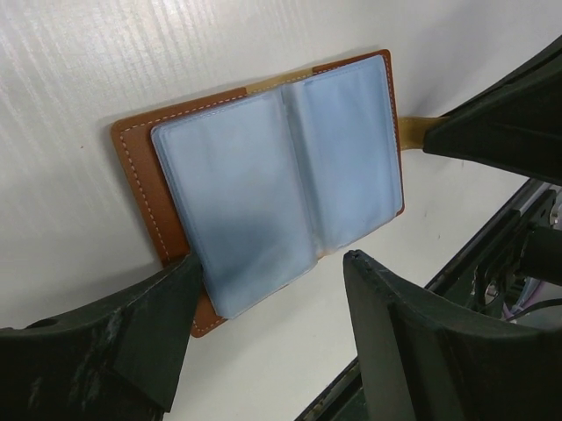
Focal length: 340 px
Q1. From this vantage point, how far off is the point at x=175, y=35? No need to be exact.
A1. 0.13 metres

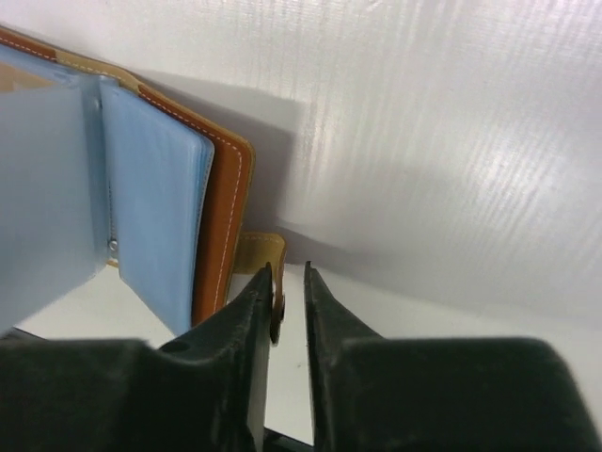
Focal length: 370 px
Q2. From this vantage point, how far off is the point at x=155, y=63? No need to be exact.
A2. 0.14 metres

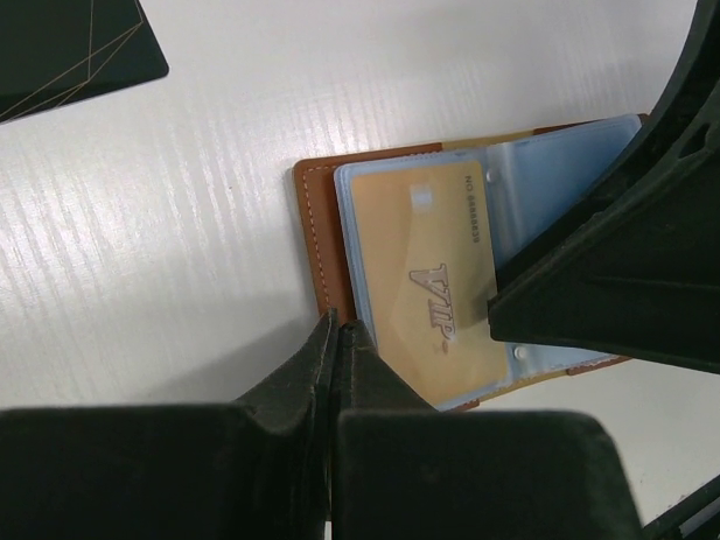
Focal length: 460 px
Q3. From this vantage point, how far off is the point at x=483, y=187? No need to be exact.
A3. 0.16 metres

